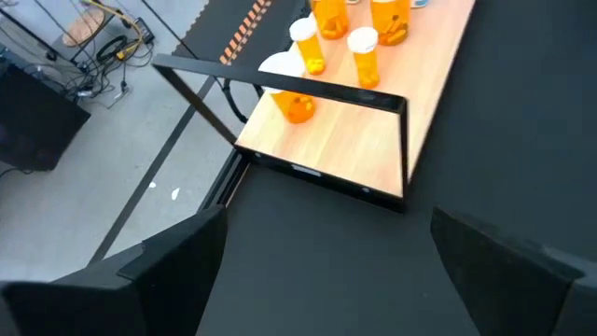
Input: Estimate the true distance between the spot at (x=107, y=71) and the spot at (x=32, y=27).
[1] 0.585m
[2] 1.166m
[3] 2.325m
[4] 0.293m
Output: [1]
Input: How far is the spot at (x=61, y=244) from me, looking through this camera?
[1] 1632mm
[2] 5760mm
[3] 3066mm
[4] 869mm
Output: [1]
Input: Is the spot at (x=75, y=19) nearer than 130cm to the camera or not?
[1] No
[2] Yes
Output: [1]
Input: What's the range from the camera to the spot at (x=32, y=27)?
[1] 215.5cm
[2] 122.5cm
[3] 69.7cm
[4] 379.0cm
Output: [1]
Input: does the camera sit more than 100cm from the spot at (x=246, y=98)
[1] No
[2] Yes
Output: [2]
